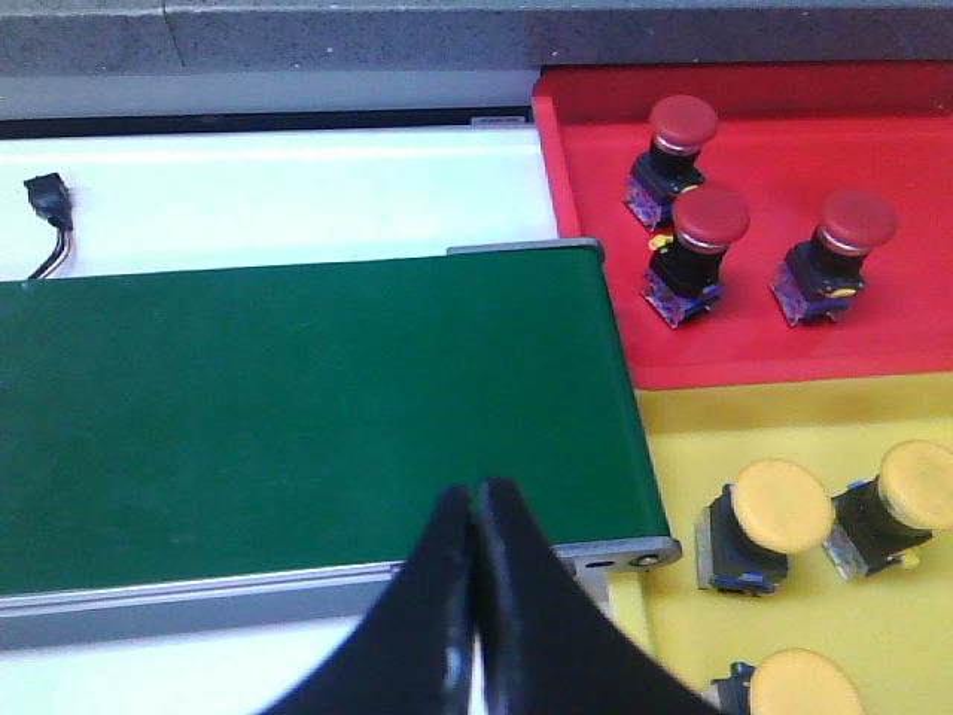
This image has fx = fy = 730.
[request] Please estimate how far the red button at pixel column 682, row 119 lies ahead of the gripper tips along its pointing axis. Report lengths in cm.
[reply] 32.8 centimetres
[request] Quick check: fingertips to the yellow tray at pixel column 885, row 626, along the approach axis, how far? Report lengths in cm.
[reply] 16.9 centimetres
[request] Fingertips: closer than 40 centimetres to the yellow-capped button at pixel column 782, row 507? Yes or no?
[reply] yes
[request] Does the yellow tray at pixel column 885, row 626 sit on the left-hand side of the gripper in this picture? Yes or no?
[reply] no
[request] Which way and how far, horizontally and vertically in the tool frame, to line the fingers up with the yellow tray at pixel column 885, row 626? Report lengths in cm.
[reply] right 18.1 centimetres and down 16.5 centimetres
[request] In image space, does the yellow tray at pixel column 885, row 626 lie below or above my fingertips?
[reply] below
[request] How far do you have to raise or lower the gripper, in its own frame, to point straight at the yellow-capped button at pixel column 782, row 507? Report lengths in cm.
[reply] down 8.8 centimetres
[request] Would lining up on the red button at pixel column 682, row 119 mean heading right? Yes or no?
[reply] yes
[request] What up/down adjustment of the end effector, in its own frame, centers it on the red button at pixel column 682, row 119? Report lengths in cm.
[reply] up 4.2 centimetres
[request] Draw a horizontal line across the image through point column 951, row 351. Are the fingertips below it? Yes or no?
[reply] yes
